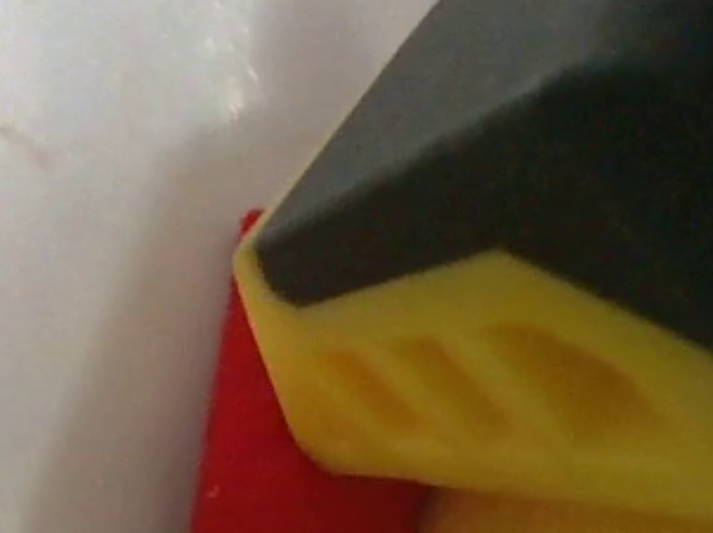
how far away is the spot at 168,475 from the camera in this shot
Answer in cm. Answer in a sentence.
From the viewpoint of this photo, the spot at 168,475 is 9.9 centimeters away.

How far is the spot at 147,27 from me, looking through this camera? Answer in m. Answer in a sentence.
The depth of the spot at 147,27 is 0.108 meters.

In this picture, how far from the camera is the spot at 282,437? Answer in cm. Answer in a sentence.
The camera is separated from the spot at 282,437 by 9.5 centimeters.

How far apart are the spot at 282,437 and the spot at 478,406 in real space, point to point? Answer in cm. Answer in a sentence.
Measured point to point, the spot at 282,437 and the spot at 478,406 are 3.9 centimeters apart.

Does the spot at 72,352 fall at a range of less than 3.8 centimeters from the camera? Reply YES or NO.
NO

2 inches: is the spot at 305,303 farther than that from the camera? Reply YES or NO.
YES

